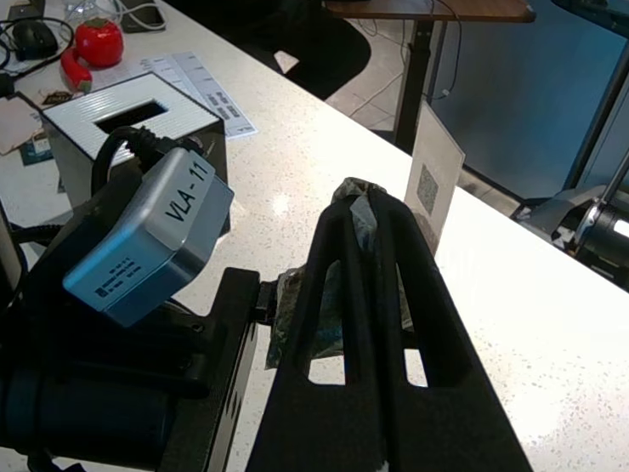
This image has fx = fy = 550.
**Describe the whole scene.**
A black two-fingered gripper reaches over a speckled white table, with a crumpled, dark-patterned item at its fingers and a card with a square printed code standing beyond it. On the left are a silver-and-blue device labelled VLA-11, a metal-topped box with a slot, a red tomato and a red pepper. Behind the table are a person in dark clothing, a brown-topped table and a tiled floor.

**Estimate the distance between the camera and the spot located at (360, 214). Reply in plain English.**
12.1 cm or so.

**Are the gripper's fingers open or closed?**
Closed, or very nearly so

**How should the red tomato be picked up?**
Gently, without squeezing it hard

